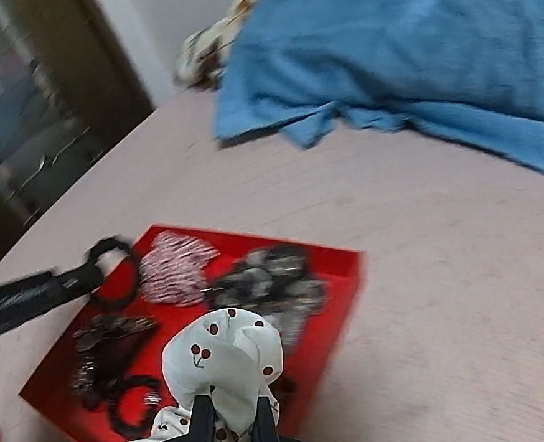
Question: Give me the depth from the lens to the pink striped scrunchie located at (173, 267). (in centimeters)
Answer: 35

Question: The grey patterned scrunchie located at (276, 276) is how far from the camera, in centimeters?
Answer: 29

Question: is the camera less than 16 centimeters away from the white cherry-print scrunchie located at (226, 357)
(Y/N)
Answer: Y

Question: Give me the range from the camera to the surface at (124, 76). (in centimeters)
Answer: 114

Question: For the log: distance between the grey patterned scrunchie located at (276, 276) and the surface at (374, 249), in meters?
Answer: 0.11

